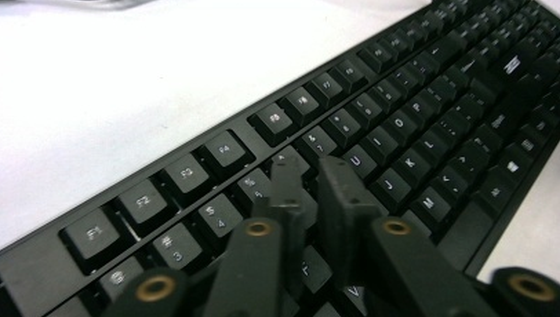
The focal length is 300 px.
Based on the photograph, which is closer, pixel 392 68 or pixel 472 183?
pixel 472 183

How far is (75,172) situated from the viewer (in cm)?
13.4

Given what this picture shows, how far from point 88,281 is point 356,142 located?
0.125 m

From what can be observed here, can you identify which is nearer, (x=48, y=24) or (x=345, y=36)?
(x=48, y=24)

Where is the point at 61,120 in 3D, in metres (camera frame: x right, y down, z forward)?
(-0.105, -0.018, 0.145)

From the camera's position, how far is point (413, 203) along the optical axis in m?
0.139

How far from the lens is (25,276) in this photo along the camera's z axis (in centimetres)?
9.8

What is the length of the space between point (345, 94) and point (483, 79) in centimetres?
10.3

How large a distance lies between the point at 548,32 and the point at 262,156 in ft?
0.887

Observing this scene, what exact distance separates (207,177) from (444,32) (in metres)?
0.201

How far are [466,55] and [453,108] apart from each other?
55mm

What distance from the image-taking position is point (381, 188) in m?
0.138

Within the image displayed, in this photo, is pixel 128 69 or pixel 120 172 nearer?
pixel 120 172

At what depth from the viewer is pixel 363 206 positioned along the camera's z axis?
7.6 centimetres

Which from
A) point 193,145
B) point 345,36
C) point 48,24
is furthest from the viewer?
point 345,36

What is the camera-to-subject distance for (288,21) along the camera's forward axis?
0.214 m

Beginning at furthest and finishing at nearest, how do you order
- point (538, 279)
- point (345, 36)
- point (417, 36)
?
point (345, 36)
point (417, 36)
point (538, 279)

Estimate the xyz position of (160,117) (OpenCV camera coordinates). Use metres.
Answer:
(-0.062, -0.021, 0.156)

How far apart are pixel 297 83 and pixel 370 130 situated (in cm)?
4.6

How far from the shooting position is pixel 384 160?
146 mm

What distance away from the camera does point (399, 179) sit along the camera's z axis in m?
0.141

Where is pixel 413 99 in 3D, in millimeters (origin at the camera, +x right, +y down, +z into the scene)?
(76, -33, 169)

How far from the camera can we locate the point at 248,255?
6.1 centimetres
